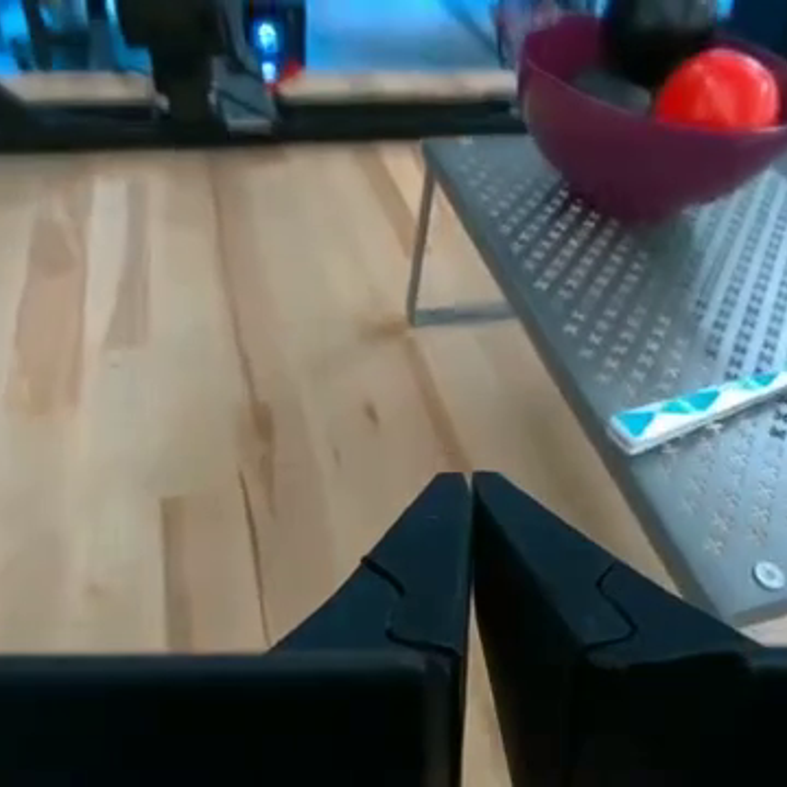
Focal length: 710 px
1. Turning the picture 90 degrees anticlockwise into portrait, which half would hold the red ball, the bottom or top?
Top
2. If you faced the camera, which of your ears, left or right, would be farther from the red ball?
Right
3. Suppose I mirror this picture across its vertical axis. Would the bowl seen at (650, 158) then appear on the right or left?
Left
